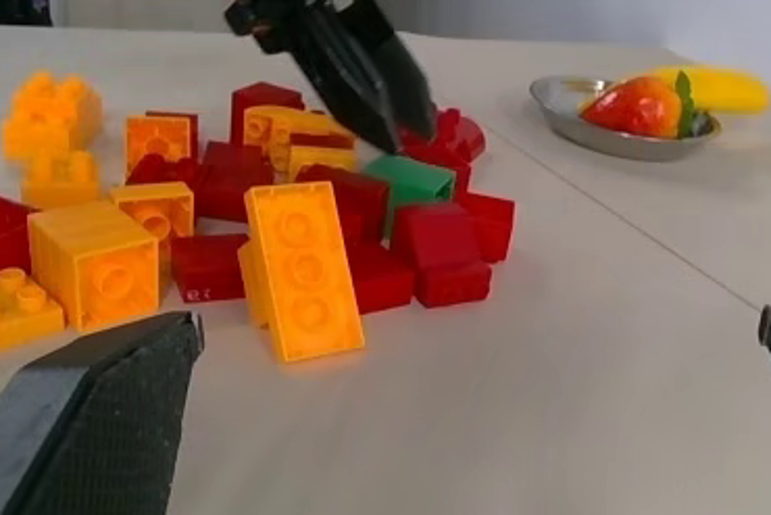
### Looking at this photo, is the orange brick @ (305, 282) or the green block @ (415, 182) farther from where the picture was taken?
That's the green block.

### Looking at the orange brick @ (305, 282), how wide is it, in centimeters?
Looks like 3.5 cm.

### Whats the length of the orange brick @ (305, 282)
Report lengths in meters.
0.064 m, roughly.

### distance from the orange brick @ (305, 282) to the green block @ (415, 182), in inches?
4.2 in

